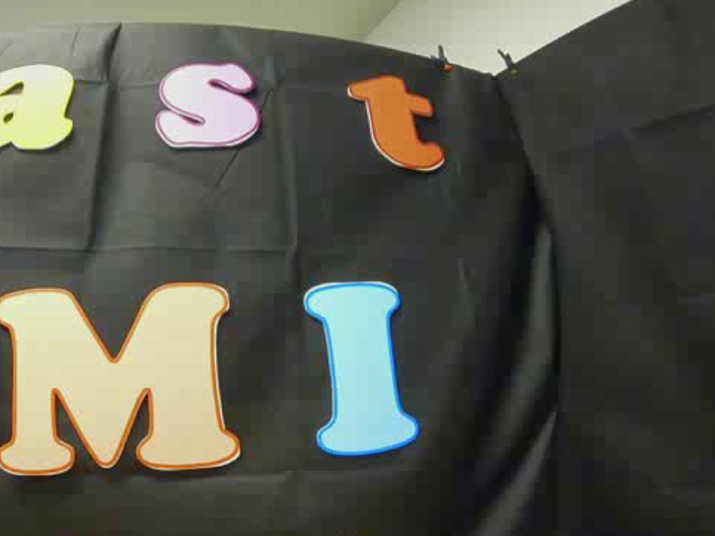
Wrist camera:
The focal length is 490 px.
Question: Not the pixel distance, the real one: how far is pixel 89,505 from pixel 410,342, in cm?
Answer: Measured in 3D, the distance from pixel 89,505 to pixel 410,342 is 57.7 centimetres.

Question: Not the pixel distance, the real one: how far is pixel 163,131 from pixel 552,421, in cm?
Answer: Measured in 3D, the distance from pixel 163,131 to pixel 552,421 is 94.7 centimetres.

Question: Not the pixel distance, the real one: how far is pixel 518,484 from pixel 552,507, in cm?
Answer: Measured in 3D, the distance from pixel 518,484 to pixel 552,507 is 9.8 centimetres.

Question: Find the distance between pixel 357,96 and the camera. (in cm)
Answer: Pixel 357,96 sits 99.2 centimetres from the camera.

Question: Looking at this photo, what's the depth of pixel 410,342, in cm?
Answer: In camera coordinates, pixel 410,342 has a depth of 77.6 centimetres.

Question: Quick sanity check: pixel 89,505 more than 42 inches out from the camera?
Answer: No.

